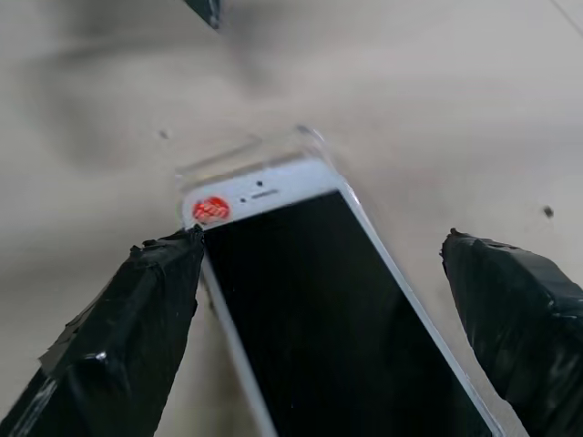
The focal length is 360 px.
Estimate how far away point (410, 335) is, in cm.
10.7
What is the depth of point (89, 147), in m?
0.137
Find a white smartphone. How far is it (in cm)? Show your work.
Pixel: (341, 354)
Edges: (241, 379), (403, 278)
Size in the image = sqrt((403 - 241)**2 + (379 - 278)**2) = 191 px
Physical size ~ 5.9 cm
Depth = focal length * physical size / size in the image = 360 * 5.9 / 191 = 11.1 cm
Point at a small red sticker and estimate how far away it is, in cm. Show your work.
Pixel: (211, 209)
Edges: (193, 214), (228, 205)
Size in the image = sqrt((228 - 193)**2 + (214 - 205)**2) = 36 px
Physical size ~ 1.2 cm
Depth = focal length * physical size / size in the image = 360 * 1.2 / 36 = 12.0 cm
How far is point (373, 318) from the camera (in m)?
0.109
